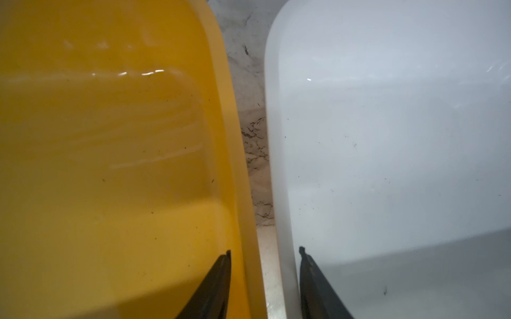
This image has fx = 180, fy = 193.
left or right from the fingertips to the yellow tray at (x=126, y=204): Left
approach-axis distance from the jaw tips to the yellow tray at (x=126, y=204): 46 mm
